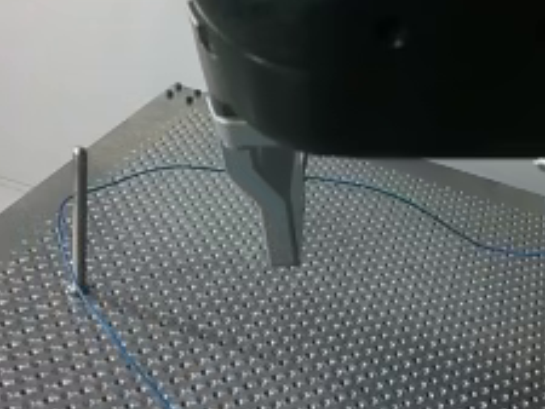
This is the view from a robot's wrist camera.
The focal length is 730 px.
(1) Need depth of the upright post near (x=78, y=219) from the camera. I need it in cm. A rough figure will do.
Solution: The camera is 69cm from the upright post near (x=78, y=219).
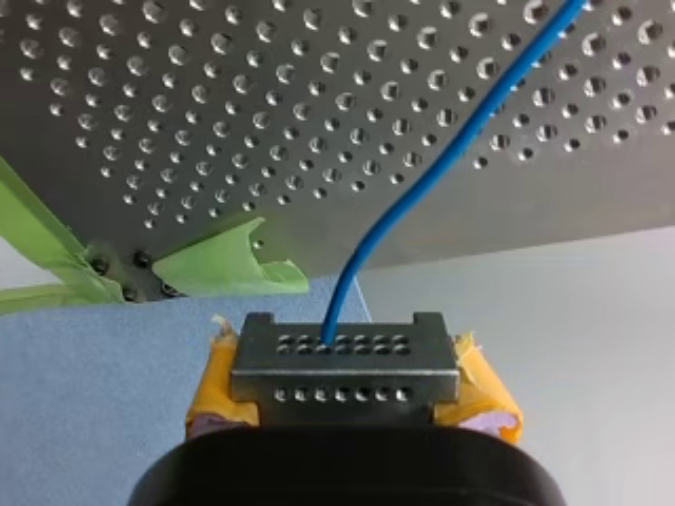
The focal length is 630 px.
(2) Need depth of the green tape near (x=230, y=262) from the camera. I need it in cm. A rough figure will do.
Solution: The camera is 35cm from the green tape near (x=230, y=262).
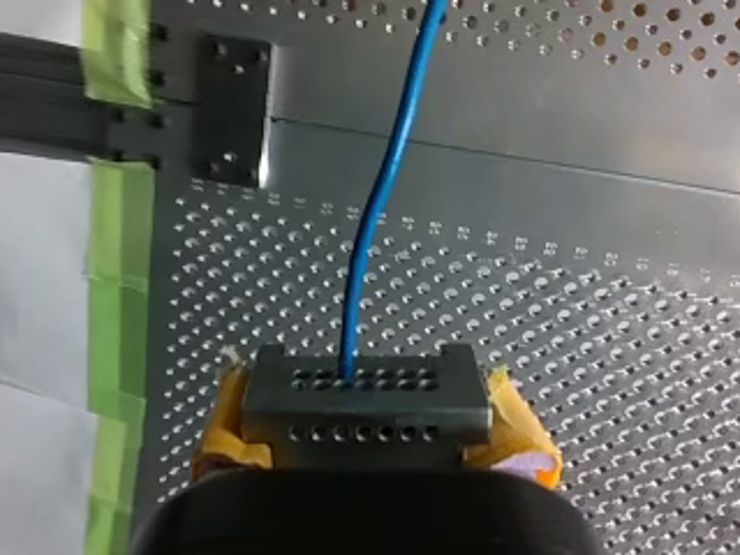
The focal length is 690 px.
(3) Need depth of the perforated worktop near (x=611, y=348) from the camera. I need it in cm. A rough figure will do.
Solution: The camera is 49cm from the perforated worktop near (x=611, y=348).
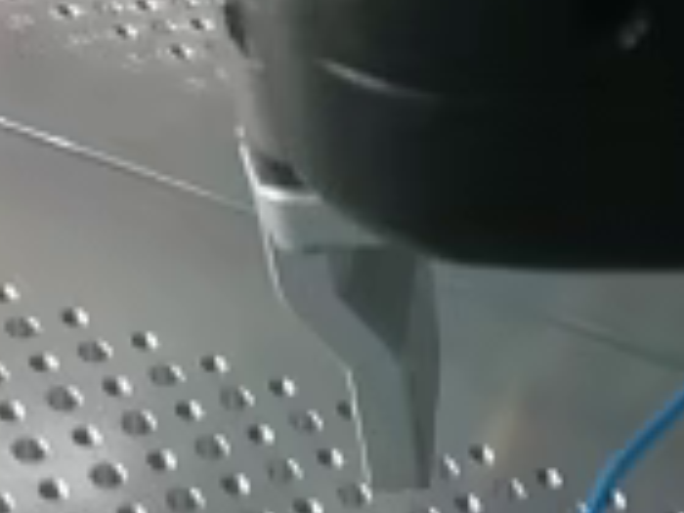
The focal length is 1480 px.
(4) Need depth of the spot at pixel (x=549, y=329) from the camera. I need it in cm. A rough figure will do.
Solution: The camera is 47cm from the spot at pixel (x=549, y=329).
